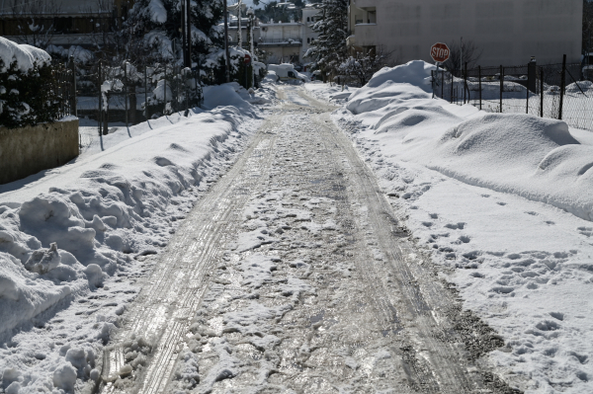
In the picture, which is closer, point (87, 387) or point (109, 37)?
point (87, 387)

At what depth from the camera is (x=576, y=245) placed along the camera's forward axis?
592 cm

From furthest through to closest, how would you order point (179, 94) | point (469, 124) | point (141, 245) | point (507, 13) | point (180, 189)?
point (507, 13) → point (179, 94) → point (469, 124) → point (180, 189) → point (141, 245)

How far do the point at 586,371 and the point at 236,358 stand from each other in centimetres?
219

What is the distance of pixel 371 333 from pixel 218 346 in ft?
3.60

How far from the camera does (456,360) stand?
3818 mm

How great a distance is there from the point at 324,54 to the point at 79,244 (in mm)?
72589

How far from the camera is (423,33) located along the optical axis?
5059 centimetres

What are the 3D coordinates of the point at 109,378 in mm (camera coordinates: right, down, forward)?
(-1173, 1139, 3639)

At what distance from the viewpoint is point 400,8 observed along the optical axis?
50.5 metres

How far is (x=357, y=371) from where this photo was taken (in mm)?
3684

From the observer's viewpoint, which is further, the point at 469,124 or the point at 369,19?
the point at 369,19

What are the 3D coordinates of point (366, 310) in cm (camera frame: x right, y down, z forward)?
(56, 91, 464)

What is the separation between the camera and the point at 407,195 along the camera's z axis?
8.77 m

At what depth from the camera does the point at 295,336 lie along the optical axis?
13.7 ft

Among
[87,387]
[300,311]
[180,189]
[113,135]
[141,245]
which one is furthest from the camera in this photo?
[113,135]

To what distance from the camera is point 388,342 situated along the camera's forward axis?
409 cm

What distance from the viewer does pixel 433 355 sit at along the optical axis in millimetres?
3885

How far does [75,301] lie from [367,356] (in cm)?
248

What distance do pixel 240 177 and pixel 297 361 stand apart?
280 inches

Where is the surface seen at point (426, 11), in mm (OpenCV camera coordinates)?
(11217, -16036, 50156)

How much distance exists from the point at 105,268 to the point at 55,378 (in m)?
2.09

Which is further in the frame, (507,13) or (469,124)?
(507,13)
